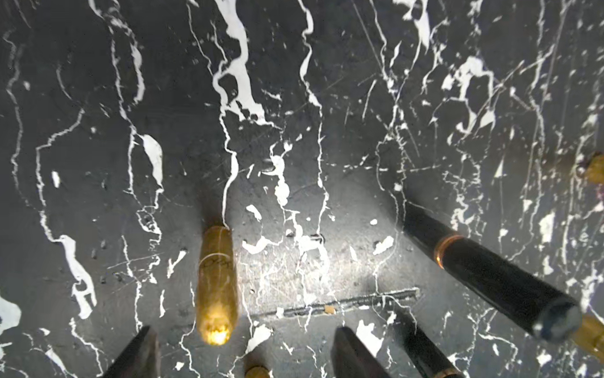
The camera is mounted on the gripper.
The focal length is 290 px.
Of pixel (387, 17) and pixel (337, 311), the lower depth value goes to pixel (387, 17).
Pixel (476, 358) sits 9.6 in from the camera.
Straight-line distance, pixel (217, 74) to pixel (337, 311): 6.3 in.
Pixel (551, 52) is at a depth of 7.5 in.
